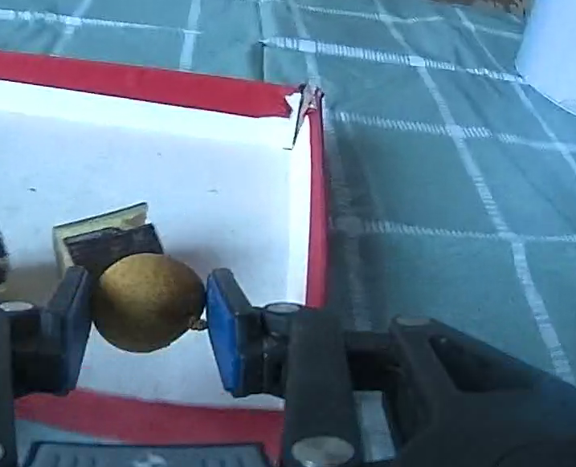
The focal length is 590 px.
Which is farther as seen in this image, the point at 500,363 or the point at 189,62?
the point at 189,62

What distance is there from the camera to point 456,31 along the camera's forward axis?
1.727 ft

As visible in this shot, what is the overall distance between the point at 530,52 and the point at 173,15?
12.09 inches

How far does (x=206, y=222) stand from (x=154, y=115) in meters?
0.077

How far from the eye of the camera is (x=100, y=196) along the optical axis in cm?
26.2

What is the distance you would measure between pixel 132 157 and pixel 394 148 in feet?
0.502

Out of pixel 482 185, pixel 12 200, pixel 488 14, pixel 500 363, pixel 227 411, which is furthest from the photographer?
pixel 488 14

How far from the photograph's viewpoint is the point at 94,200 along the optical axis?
26.0cm

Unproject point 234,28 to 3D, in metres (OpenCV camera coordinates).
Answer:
(-0.039, -0.160, 0.451)

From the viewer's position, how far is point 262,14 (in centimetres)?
48.7

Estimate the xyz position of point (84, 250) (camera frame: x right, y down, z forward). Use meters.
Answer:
(-0.067, 0.007, 0.193)

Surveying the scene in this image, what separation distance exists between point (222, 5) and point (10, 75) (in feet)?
0.821

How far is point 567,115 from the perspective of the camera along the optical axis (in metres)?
0.441

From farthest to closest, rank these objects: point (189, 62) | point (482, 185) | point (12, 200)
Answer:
point (189, 62)
point (482, 185)
point (12, 200)

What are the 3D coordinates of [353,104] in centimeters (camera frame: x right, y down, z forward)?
(4.4, -8.2, 38.3)

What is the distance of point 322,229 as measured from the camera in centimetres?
22.2

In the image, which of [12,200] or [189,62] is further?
[189,62]

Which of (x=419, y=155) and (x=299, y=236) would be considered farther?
(x=419, y=155)

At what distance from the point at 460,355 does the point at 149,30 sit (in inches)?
15.62

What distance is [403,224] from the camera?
29.4 cm

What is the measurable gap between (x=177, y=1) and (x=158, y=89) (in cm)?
22.1

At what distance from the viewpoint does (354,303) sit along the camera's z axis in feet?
0.812

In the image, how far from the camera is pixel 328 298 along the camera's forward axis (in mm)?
247
